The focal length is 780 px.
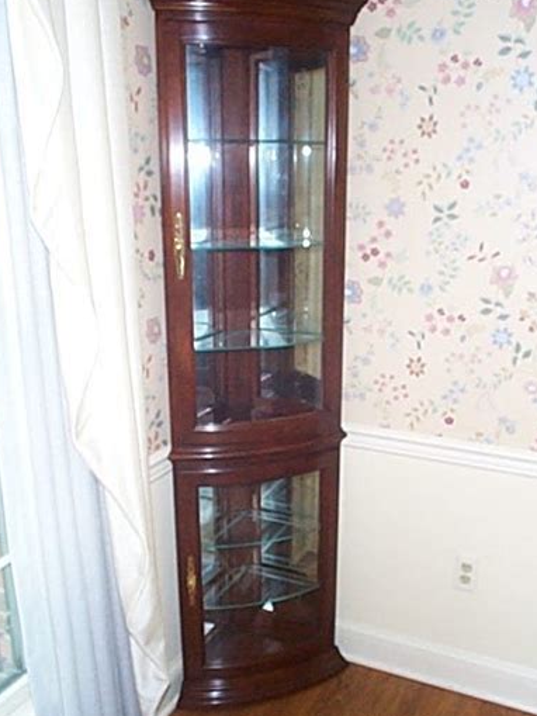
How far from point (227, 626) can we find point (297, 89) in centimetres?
155

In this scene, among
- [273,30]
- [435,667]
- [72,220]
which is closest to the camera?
[72,220]

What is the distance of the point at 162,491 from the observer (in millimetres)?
2088

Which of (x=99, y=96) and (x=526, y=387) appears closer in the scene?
(x=99, y=96)

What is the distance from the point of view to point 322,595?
7.74 ft

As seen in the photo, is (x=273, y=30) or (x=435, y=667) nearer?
(x=273, y=30)

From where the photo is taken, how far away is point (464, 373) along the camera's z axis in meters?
2.14

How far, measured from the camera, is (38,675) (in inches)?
62.5

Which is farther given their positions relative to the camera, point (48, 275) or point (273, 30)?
point (273, 30)

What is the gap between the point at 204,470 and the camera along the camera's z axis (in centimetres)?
207

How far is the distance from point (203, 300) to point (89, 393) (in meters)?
0.60

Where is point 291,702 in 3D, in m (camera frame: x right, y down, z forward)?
(0.07, 1.02, 2.26)

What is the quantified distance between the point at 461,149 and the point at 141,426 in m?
1.09

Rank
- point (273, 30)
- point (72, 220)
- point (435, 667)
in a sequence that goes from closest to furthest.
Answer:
1. point (72, 220)
2. point (273, 30)
3. point (435, 667)

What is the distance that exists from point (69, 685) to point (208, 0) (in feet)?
5.09

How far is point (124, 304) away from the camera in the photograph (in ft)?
5.37

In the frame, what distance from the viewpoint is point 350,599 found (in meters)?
2.45

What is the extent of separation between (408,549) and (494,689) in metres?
0.48

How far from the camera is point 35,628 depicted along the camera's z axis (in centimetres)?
156

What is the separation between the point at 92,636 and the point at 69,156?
99 centimetres

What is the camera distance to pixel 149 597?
173cm

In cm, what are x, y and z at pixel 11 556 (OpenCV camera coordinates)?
(-51, 39, 153)

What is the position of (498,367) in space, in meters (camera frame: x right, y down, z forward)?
(0.62, 0.03, 2.10)
